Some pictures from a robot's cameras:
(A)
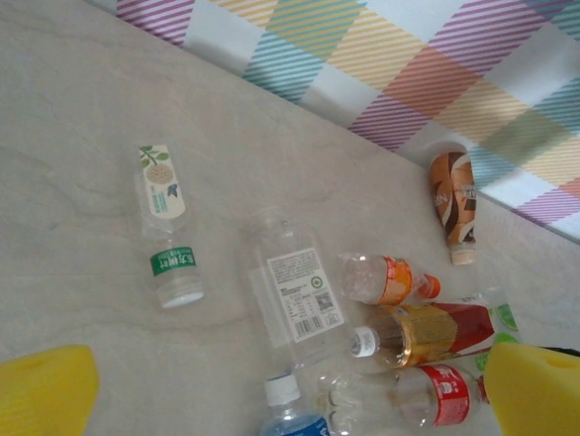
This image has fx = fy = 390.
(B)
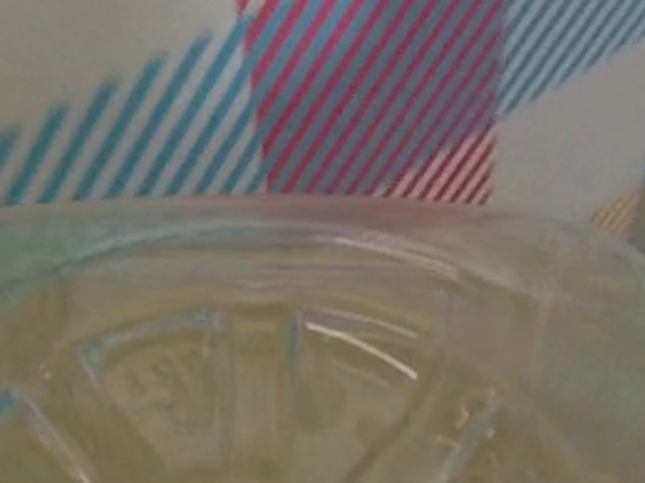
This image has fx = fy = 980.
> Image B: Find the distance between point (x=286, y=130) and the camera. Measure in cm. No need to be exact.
From the lens, point (x=286, y=130) is about 26 centimetres away.
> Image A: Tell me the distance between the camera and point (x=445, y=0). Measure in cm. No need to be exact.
The photo places point (x=445, y=0) at a depth of 41 centimetres.
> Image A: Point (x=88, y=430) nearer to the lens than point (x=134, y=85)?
Yes
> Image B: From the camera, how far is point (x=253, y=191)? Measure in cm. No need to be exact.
The camera is separated from point (x=253, y=191) by 27 centimetres.
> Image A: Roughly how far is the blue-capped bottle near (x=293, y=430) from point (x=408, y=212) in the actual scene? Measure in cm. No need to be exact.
The blue-capped bottle near (x=293, y=430) and point (x=408, y=212) are 35 centimetres apart.
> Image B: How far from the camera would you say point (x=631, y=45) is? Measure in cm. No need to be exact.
The distance between the lens and point (x=631, y=45) is 34 centimetres.
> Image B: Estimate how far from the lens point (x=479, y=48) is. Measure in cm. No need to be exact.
Along the camera's viewing axis, point (x=479, y=48) is 29 centimetres out.
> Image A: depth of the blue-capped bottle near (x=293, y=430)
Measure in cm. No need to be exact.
The blue-capped bottle near (x=293, y=430) lies at roughly 32 centimetres from the camera.
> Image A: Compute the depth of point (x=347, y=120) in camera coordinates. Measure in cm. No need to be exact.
In camera coordinates, point (x=347, y=120) has a depth of 58 centimetres.
